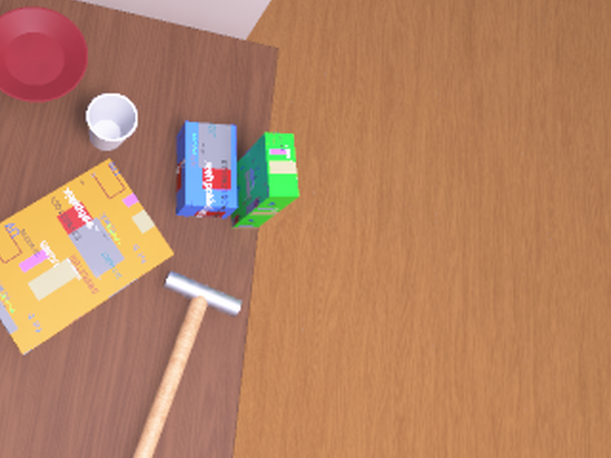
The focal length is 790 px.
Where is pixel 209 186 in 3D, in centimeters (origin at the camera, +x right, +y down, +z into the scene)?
(-13.5, -6.0, 110.5)

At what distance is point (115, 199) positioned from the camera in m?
1.105

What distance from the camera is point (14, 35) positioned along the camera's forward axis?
1111 millimetres

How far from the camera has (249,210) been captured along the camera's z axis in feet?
3.572

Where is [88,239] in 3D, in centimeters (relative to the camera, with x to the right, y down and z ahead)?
(-30.0, 1.6, 108.0)

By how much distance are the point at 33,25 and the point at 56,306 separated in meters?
0.418

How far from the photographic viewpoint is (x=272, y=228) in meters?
2.042

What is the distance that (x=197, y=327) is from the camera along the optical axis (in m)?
1.100

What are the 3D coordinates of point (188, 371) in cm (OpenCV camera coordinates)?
(-16.3, 19.5, 110.5)

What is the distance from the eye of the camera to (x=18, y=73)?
110.3 cm

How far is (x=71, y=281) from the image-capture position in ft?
3.477

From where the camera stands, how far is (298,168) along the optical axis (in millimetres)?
2105

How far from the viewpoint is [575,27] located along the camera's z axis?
254.8 centimetres
